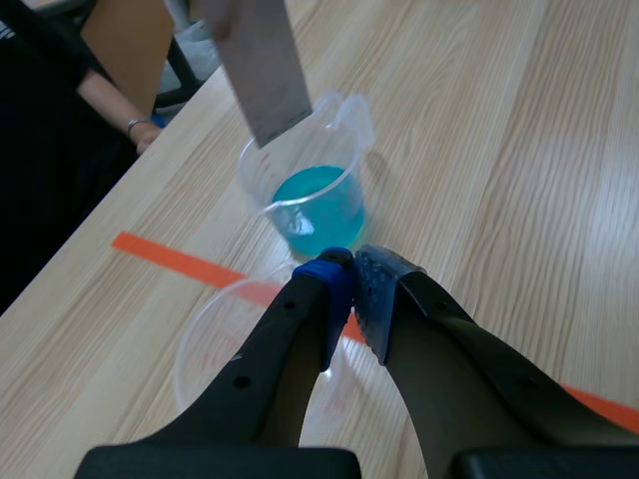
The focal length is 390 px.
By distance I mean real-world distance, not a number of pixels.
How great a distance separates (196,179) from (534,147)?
1.116 feet

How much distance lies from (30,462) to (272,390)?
34.4cm

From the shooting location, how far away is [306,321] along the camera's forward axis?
0.087m

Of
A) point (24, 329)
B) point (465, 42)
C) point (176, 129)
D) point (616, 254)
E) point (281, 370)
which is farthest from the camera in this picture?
point (176, 129)

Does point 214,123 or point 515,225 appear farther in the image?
point 214,123

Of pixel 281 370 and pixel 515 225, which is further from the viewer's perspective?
pixel 515 225

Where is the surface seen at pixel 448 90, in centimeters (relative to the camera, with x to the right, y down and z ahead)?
(13.4, -16.7, 41.4)

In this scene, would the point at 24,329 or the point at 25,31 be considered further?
the point at 25,31

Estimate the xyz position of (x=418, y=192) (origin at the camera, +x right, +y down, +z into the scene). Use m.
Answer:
(0.086, -0.049, 0.349)

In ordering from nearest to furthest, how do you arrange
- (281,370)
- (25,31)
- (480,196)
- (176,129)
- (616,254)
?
(281,370)
(616,254)
(480,196)
(176,129)
(25,31)

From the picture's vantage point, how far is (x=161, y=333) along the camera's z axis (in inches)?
13.07

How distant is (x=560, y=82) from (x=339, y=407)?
37.0 cm

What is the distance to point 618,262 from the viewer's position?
0.271 m

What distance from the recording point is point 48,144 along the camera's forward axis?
56.5 cm

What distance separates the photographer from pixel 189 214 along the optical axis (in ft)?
1.333

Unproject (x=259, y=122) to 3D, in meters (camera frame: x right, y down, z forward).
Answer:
(-0.038, -0.075, 0.234)

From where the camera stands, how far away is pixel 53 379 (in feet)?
1.092

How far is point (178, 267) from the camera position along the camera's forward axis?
0.368 m

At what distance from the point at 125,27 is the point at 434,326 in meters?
1.364

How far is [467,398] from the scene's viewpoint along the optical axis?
74 millimetres

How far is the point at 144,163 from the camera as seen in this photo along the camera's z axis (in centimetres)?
47.5

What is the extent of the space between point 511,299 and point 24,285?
24.65 inches

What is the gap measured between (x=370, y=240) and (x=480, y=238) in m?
0.087
